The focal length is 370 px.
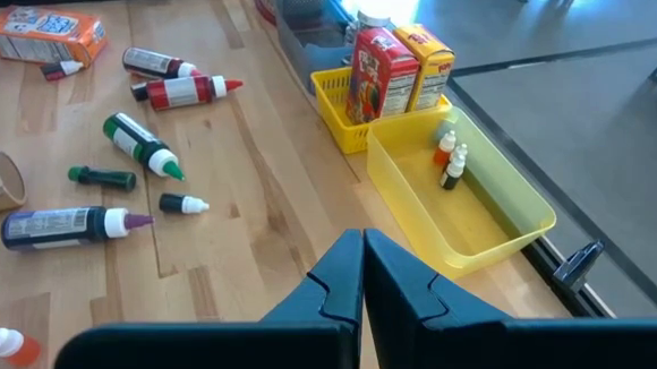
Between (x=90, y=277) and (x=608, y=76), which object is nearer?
(x=90, y=277)

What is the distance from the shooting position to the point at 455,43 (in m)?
2.370

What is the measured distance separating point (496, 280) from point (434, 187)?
0.411 ft

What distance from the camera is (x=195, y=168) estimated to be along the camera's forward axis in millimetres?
427

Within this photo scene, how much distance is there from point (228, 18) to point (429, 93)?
16.34 inches

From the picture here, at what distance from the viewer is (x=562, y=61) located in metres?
2.338

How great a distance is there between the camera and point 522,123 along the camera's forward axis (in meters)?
1.896

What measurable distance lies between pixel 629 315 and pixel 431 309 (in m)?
1.652

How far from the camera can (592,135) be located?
188.7 cm

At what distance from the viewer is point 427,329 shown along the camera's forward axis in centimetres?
5.9

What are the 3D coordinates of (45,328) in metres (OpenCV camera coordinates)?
(-0.232, 0.119, 0.302)

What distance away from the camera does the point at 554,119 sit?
6.369 feet

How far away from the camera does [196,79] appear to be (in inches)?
18.86

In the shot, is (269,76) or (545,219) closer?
(545,219)

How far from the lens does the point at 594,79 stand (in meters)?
2.231

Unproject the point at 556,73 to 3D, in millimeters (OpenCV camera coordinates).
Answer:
(1419, -693, 2243)

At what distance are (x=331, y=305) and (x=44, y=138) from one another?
504 mm

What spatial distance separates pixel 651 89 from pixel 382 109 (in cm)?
267.7

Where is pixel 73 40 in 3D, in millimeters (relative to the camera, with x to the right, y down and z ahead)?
(-343, -194, 494)

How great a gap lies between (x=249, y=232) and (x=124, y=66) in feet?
1.046

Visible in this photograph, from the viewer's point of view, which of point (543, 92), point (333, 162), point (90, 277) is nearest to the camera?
point (90, 277)

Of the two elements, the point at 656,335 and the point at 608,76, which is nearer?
the point at 656,335

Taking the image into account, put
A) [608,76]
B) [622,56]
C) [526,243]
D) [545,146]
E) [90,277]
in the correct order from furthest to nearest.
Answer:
1. [622,56]
2. [608,76]
3. [545,146]
4. [526,243]
5. [90,277]
